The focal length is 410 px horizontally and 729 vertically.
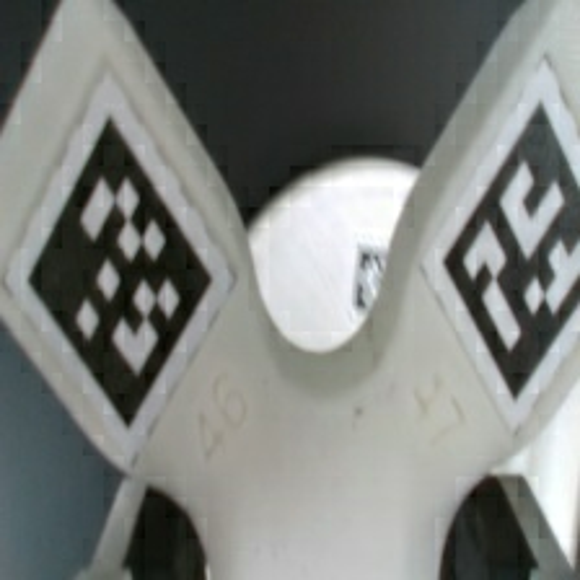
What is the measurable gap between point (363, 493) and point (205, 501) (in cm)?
2.8

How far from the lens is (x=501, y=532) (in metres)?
0.071

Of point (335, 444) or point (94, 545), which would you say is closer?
point (335, 444)

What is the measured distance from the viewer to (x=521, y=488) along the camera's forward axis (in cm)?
7.7

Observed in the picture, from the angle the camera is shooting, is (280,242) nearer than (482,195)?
No

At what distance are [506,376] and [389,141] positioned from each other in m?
0.166

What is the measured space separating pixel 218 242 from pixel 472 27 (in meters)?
0.204

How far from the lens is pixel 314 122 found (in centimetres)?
21.6

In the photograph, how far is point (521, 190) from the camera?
0.060 meters

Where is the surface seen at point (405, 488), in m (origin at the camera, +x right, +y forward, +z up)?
(0.019, 0.071, -0.020)

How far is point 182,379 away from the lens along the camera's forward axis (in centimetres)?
6.6

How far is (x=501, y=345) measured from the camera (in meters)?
0.065

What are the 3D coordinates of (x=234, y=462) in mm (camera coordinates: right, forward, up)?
(-10, 70, -17)

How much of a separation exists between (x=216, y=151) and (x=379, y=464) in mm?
161

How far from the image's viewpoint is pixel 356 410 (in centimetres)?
6.8

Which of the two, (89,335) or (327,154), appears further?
(327,154)

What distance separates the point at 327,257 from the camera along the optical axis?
0.224m

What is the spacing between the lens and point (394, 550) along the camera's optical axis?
0.075m

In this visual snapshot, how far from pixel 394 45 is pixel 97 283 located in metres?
0.189

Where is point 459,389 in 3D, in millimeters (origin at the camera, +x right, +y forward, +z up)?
(27, 66, -9)

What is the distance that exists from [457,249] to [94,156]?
53mm
